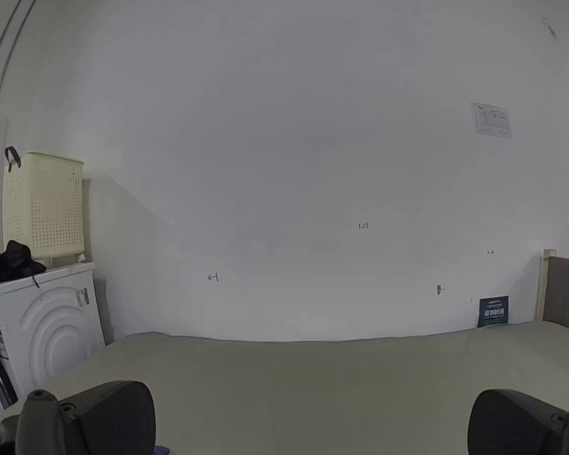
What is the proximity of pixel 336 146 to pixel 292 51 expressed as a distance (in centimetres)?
50.9

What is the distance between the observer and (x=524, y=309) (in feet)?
3.286

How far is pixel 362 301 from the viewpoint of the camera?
1101mm

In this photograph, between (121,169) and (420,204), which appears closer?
(420,204)

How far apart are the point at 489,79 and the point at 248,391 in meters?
1.681

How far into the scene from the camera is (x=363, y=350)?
3.075 feet

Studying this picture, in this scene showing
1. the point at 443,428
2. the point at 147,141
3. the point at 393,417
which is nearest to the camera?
the point at 443,428

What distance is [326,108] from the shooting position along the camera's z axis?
1.124 meters

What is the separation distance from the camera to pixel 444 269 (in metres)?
1.063

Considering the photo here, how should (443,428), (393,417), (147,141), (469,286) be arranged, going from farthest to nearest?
(147,141) > (469,286) > (393,417) > (443,428)

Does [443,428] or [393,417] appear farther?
[393,417]

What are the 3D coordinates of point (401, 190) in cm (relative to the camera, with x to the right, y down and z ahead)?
(47.7, -15.9, 108.8)

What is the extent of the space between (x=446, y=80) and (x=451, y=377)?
1.247 metres

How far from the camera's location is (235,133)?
1.167 m

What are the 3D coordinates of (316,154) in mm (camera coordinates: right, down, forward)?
(126, -300, 1129)

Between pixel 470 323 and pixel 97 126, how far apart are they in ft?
6.925

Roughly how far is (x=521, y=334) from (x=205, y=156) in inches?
60.69

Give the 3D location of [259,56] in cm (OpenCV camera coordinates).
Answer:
(-13.0, -78.8, 115.4)

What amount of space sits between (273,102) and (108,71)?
101.4 centimetres

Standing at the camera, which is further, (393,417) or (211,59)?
(211,59)

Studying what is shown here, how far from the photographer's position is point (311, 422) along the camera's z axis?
544 mm

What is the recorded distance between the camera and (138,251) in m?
1.226

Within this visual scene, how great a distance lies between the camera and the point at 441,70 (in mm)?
1063
